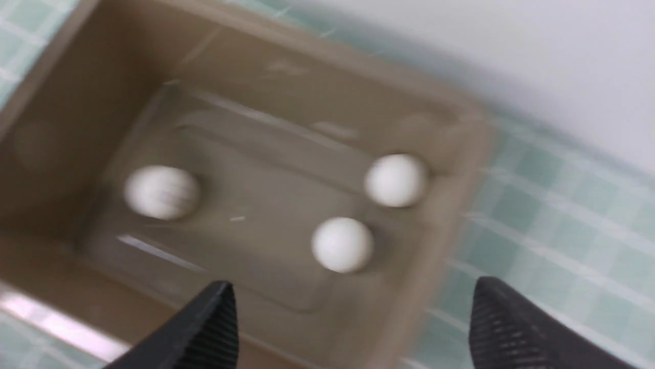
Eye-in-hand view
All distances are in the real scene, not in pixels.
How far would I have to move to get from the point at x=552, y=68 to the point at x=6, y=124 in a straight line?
Somewhere around 365mm.
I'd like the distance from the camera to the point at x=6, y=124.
Looks like 291mm.
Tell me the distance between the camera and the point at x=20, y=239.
328mm.
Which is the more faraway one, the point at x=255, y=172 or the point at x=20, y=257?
Farther: the point at x=255, y=172
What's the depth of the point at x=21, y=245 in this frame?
327mm from the camera.
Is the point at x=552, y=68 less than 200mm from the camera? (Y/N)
N
